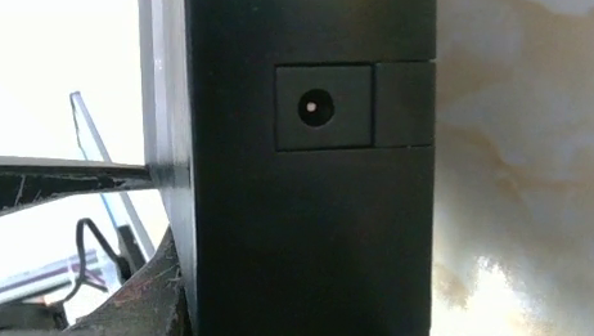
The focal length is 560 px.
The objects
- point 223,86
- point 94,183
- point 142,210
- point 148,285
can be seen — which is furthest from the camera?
point 142,210

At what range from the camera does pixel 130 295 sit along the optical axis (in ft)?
0.291

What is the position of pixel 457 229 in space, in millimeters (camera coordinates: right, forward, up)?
(32, 118, -13)

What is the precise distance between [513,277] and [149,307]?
67mm

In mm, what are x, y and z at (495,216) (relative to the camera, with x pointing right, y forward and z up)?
(36, 108, -9)

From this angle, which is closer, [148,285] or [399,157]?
[399,157]

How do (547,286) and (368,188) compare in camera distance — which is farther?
(547,286)

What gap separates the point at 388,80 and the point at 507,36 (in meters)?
0.035

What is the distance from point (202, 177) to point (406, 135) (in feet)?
0.086

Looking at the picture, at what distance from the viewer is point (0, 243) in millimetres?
686

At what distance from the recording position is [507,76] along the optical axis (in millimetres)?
96

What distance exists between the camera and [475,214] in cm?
11.3

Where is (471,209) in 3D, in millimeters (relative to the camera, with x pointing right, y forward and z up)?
(34, 113, -8)

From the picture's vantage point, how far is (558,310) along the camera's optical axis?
0.102m

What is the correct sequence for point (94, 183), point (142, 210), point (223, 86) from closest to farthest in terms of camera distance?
point (223, 86), point (94, 183), point (142, 210)

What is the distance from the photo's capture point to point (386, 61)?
6.9cm

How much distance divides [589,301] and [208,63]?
0.073 metres

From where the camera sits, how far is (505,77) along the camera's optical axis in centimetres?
9.7

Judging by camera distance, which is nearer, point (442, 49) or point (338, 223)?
point (338, 223)

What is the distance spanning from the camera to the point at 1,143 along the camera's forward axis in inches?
24.36

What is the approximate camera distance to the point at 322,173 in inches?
2.79

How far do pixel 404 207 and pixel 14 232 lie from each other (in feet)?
2.391
